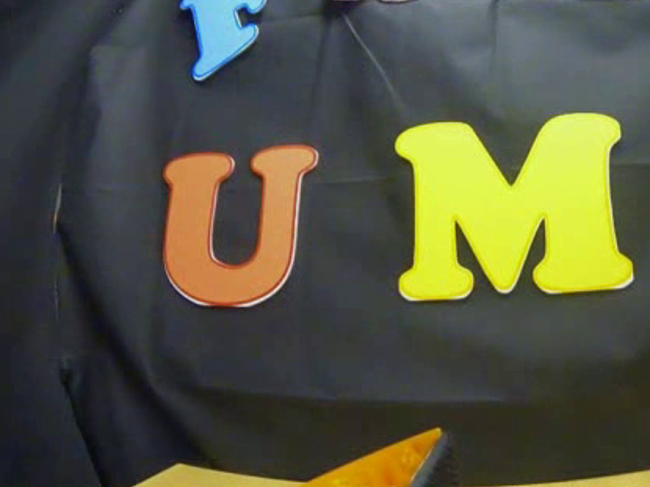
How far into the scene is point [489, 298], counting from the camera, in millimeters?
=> 509
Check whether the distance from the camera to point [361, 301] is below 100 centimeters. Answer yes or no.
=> Yes.
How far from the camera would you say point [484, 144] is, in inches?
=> 20.8
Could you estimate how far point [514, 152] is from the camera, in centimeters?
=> 51.9
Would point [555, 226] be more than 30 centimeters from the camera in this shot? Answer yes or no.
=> Yes.
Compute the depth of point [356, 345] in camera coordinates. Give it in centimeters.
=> 54.9
